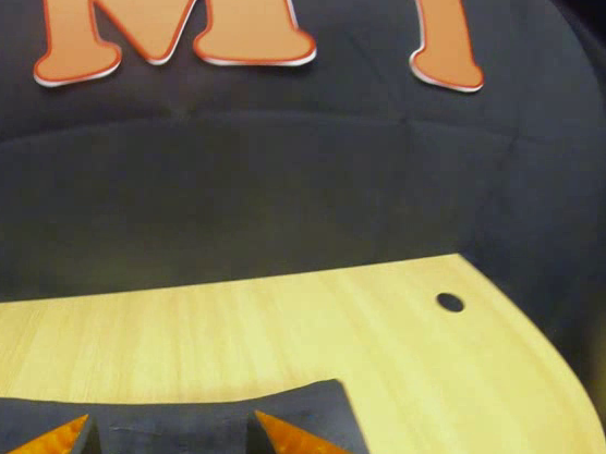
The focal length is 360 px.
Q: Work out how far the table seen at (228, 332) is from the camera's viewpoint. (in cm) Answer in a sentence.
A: The table seen at (228, 332) appears at a camera distance of 45.6 cm.
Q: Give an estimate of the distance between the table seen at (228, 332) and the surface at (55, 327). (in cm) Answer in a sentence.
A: Measured point to point, the table seen at (228, 332) and the surface at (55, 327) are 28.4 cm apart.
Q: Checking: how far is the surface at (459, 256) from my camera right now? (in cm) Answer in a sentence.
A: In camera coordinates, the surface at (459, 256) has a depth of 70.1 cm.
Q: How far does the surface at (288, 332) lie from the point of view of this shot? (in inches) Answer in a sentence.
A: The distance between the lens and the surface at (288, 332) is 18.1 in.
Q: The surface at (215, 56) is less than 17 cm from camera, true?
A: No
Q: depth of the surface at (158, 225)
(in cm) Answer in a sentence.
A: From the lens, the surface at (158, 225) is about 49.0 cm away.
